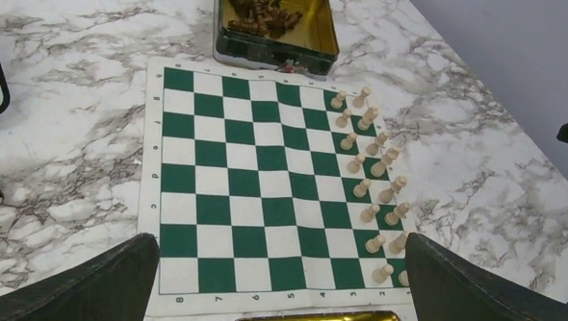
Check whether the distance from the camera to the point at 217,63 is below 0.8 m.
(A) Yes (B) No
A
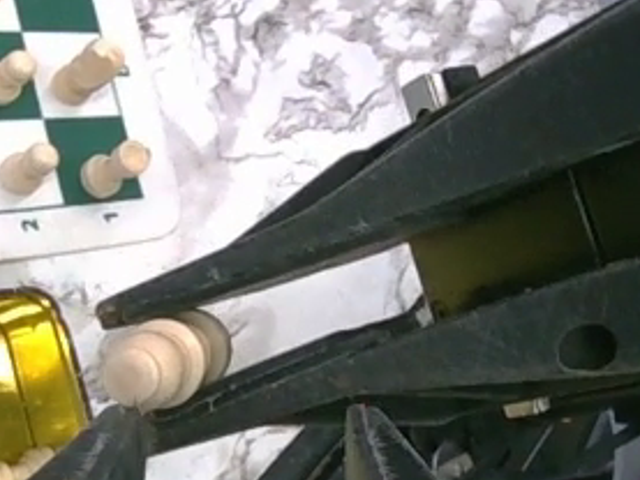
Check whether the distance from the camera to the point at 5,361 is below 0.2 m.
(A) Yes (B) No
B
